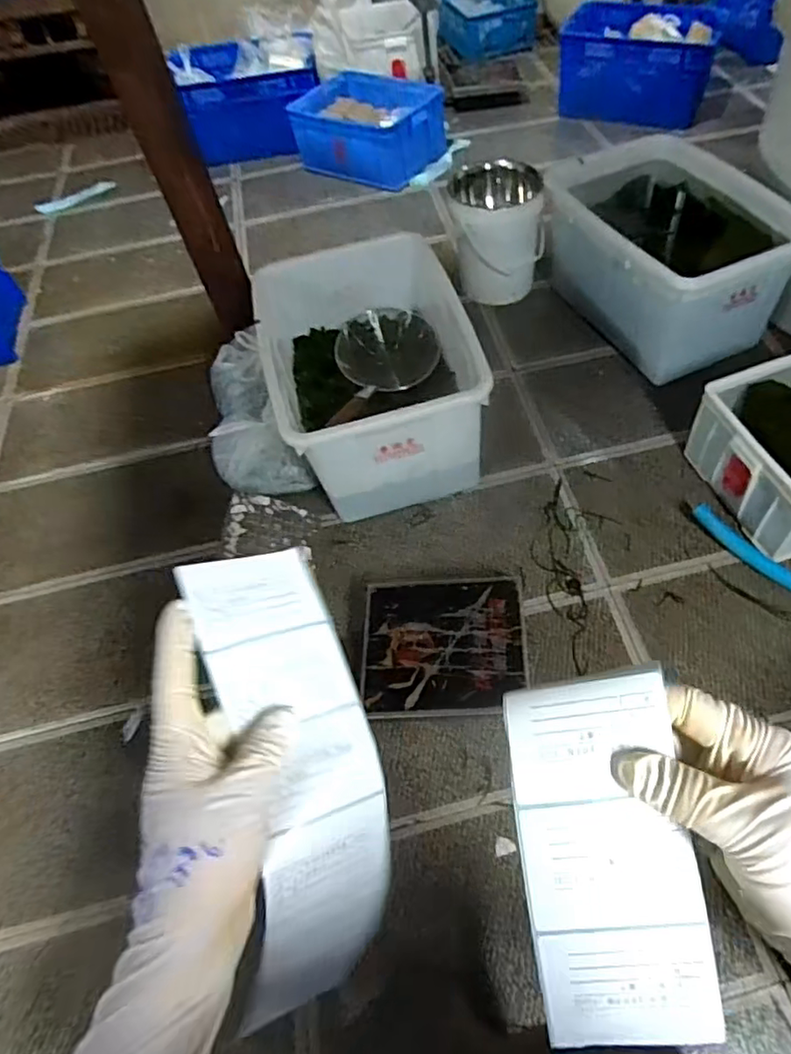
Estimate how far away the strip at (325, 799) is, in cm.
34.0
